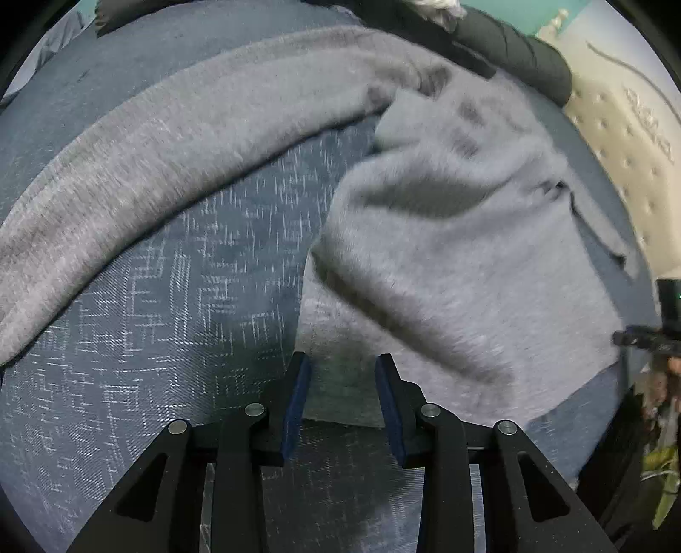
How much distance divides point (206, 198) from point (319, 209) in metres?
0.07

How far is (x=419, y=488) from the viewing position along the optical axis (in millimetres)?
120

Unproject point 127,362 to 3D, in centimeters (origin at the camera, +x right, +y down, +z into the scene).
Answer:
(-11.0, 3.7, 9.8)

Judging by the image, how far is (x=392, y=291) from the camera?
134 mm

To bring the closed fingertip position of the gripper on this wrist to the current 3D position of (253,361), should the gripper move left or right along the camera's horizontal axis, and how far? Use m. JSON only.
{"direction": "left", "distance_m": 0.043}

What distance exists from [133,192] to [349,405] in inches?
6.69

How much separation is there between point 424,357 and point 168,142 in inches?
8.47

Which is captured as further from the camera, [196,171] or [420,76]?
[420,76]

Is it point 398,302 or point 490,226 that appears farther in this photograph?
point 490,226

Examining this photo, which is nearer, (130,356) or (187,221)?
(130,356)

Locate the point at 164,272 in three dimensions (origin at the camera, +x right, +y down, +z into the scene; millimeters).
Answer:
(-96, -10, 120)

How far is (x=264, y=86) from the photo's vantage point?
16.8 cm

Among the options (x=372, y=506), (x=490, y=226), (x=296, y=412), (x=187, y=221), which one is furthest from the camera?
(x=490, y=226)

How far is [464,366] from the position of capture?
0.14 m

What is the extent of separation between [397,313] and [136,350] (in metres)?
0.14

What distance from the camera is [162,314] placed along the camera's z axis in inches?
4.45

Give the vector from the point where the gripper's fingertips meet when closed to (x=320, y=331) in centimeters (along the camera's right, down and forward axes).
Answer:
(-1.0, -1.4, 0.3)

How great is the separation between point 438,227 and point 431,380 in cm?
10.0

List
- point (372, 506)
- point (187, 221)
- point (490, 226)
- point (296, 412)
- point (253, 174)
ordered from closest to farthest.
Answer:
point (296, 412) < point (372, 506) < point (187, 221) < point (253, 174) < point (490, 226)

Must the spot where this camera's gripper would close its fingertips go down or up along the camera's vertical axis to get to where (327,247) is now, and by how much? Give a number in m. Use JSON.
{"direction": "up", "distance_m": 0.057}

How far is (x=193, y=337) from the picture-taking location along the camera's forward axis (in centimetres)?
11.6

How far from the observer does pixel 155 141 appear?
12.4cm

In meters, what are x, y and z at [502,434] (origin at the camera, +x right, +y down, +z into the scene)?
(0.051, 0.045, 0.062)

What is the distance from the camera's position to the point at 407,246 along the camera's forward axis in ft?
0.50

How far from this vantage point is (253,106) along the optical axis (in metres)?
0.16

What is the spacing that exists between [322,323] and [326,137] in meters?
0.15

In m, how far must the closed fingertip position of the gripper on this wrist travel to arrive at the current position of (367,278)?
0.04
